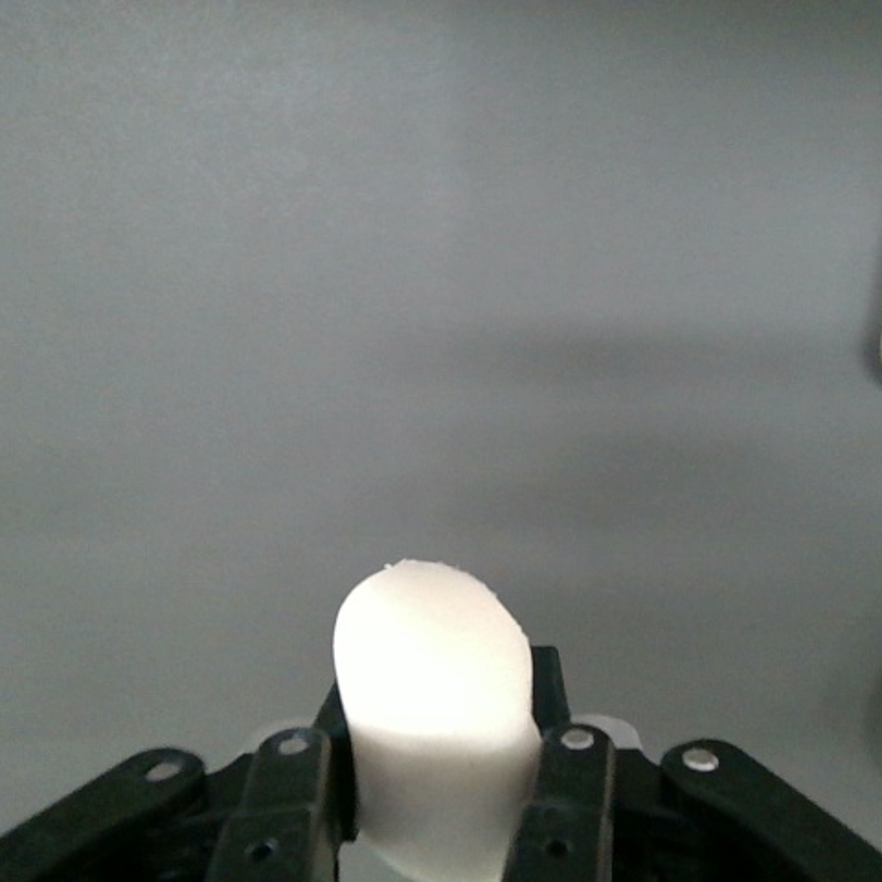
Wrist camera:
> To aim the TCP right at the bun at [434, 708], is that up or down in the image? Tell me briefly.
Up, in the image.
